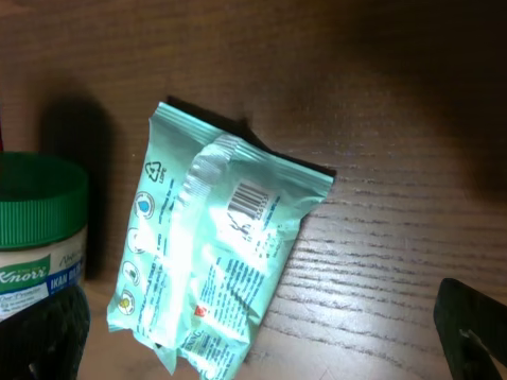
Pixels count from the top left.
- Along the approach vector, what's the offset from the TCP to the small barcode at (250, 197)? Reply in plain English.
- Approximately 53 mm.
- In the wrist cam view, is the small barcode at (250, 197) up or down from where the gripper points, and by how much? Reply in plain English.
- Moving 10 mm up aligns it.
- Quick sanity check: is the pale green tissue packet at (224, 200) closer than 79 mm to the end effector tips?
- yes
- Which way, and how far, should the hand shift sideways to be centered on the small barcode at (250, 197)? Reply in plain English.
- Should be 2 mm to the left.
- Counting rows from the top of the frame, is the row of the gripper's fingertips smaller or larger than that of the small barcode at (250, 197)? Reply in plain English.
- The row number is larger for the gripper's fingertips.
